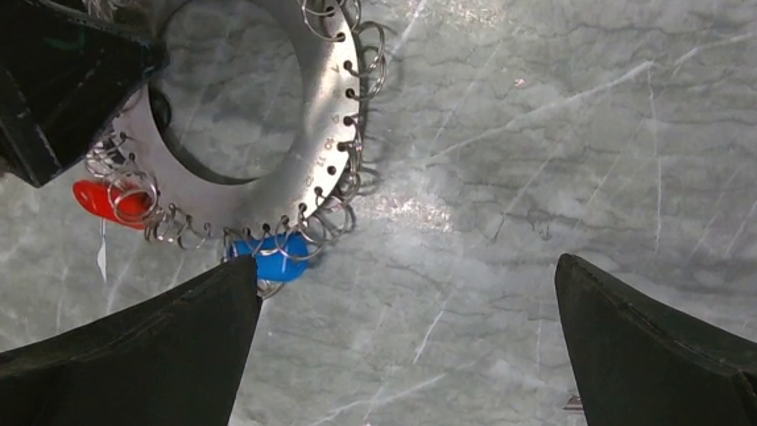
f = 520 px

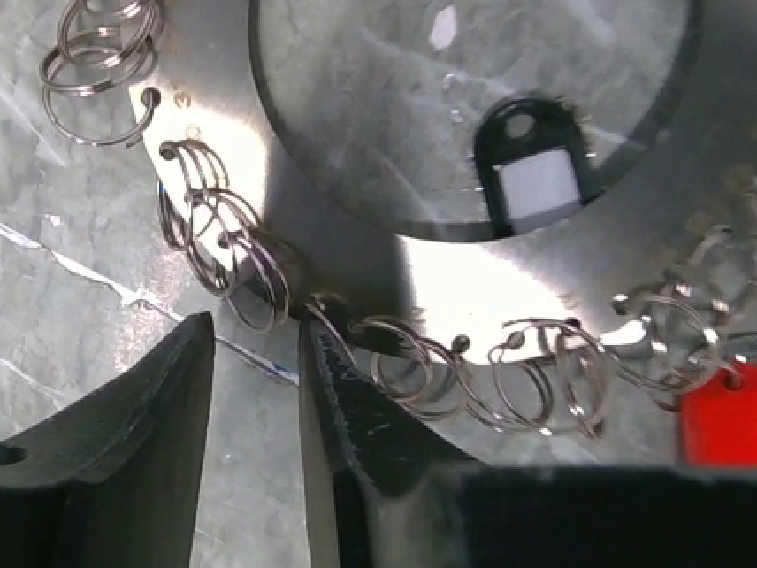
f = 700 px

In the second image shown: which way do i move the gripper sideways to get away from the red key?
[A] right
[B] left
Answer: B
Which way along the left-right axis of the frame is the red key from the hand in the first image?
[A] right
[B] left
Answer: B
